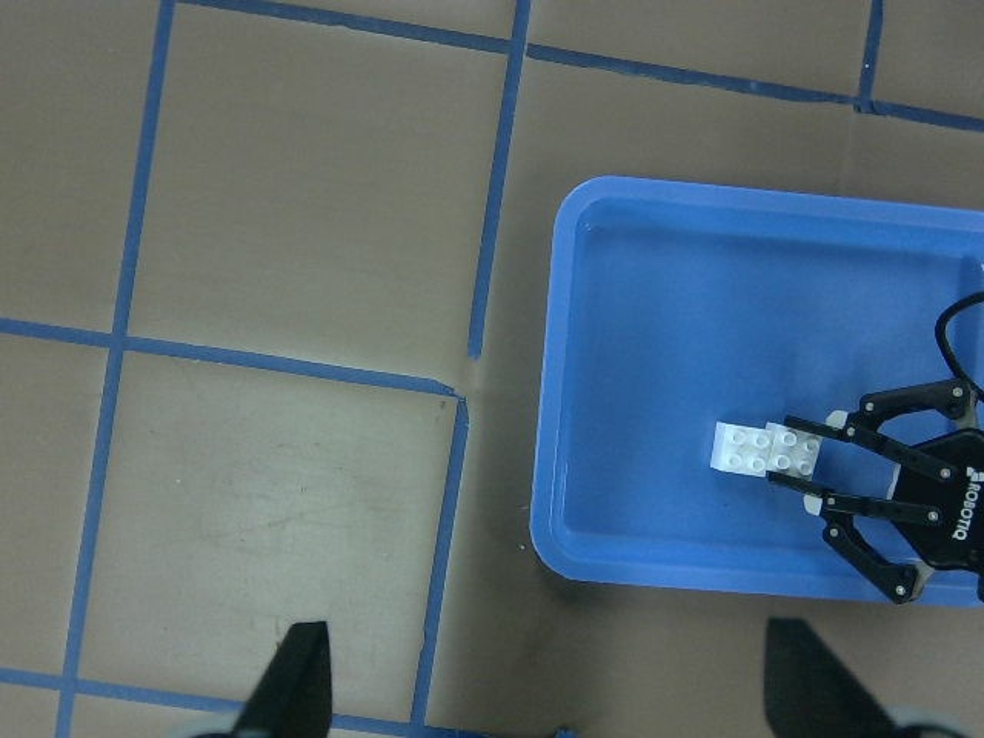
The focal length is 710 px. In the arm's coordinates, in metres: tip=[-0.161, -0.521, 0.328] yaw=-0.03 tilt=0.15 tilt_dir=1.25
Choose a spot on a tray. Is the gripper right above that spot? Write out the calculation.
Tray: pixel (709, 303)
Spot straight below the gripper: (497, 469)
Gap right in the image ~ 0.149 m
Gap up in the image ~ 0.113 m
Image right, in the arm's axes = (cos(yaw), sin(yaw)) = (cos(-0.03), sin(-0.03)) = (1.000, -0.030)
Image up, in the arm's axes = (-sin(yaw), cos(yaw)) = (0.030, 1.000)
Move = gap right * image right + gap up * image up = 0.149 * (1.000, -0.030) + 0.113 * (0.030, 1.000) = (0.152, 0.109) m
New position = tip + move = (-0.161, -0.521) + (0.152, 0.109) = (-0.009, -0.412) m
Distance to move = sqrt(0.152**2 + 0.109**2) = 0.187 m
Lined up (within 0.02 m)? 0.187 >= 0.02, so no
